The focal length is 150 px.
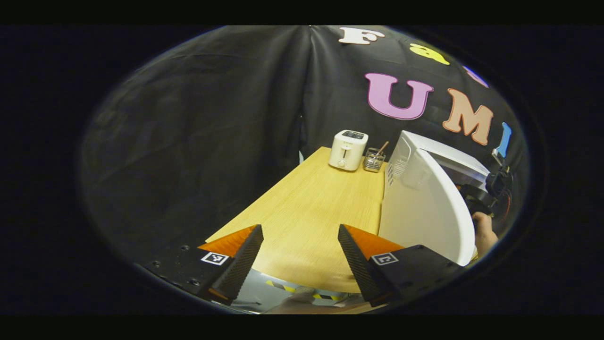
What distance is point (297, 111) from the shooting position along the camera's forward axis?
0.737 metres

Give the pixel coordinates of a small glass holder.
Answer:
(373, 159)

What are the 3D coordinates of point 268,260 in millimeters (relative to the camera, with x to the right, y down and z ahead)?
(-69, 208, 258)

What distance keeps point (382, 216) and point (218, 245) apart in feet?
1.372

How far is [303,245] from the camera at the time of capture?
0.996 ft

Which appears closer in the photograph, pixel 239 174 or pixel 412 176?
pixel 412 176

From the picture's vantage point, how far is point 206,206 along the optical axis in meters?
0.479

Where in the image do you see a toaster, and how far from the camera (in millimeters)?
(348, 150), 547 millimeters

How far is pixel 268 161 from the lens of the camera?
28.38 inches

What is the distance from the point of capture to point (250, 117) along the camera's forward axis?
0.517m

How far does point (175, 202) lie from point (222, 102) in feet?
1.334

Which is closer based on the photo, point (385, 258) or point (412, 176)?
point (385, 258)

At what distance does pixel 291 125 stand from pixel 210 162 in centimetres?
47.2

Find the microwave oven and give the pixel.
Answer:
[415, 188]

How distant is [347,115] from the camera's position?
27.21 inches

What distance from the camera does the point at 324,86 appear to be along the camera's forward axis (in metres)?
0.645

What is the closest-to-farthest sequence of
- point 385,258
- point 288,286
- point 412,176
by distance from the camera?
point 385,258 < point 288,286 < point 412,176

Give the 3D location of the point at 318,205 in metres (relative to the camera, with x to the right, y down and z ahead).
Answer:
(0.048, 0.107, 0.426)

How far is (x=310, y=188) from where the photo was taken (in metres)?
0.498

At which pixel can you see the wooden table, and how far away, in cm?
(306, 213), 39.5 cm

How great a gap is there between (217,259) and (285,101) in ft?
2.358
